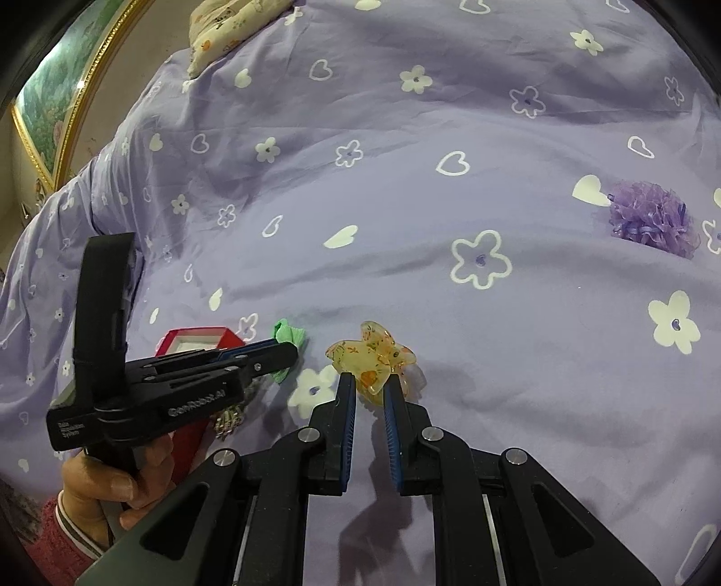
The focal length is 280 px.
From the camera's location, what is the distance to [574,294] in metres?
0.132

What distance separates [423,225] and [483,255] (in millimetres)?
69

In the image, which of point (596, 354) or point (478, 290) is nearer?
point (596, 354)

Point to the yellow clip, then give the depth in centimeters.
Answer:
(370, 352), 12.5 centimeters

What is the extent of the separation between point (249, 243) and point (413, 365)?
31.9 cm

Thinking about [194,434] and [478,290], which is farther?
[194,434]

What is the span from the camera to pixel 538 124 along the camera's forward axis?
0.218 meters

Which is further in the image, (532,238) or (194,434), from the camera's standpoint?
(194,434)

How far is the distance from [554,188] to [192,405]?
30.3 cm

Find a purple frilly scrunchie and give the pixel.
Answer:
(649,221)

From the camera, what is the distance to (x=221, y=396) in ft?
0.388

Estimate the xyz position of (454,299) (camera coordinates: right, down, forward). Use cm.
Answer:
(5.7, -0.6, 17.3)

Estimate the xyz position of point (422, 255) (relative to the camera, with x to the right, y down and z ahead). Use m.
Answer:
(0.042, -0.041, 0.204)

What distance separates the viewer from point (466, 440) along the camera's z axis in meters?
0.123

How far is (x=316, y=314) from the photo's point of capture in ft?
0.755

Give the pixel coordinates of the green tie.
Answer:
(289, 336)

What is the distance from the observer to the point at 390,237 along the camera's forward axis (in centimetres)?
23.5

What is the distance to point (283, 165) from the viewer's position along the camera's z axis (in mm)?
372

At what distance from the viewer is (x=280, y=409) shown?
0.630 ft

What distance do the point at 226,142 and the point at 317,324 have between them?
0.378 m
